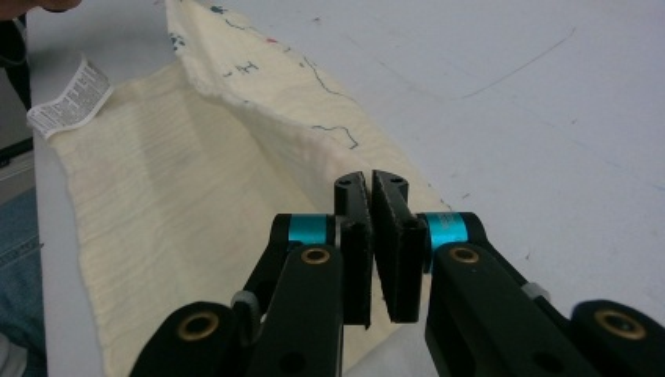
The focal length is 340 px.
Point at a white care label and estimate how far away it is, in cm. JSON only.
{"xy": [63, 113], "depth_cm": 26.3}
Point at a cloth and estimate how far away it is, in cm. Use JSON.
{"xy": [220, 142], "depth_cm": 23.8}
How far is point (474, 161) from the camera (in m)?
0.197
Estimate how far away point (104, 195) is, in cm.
22.5
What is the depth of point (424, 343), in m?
0.146
